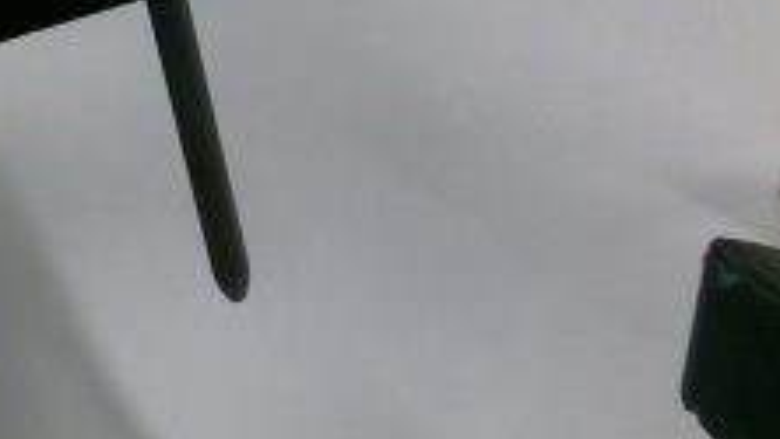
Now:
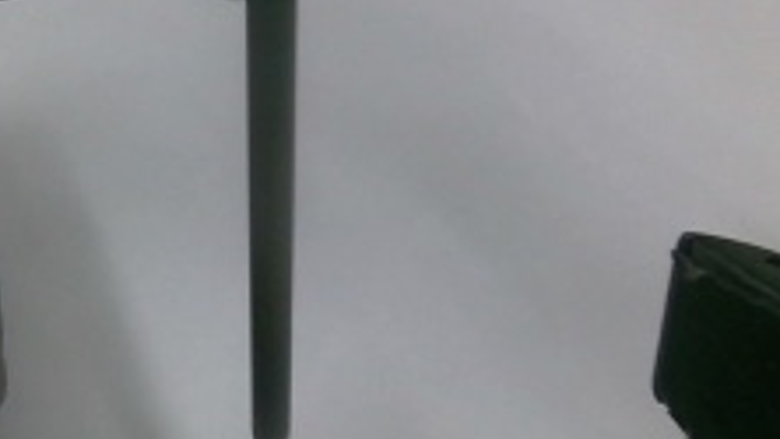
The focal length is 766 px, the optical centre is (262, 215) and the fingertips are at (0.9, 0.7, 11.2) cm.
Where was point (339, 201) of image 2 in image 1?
[285, 195]
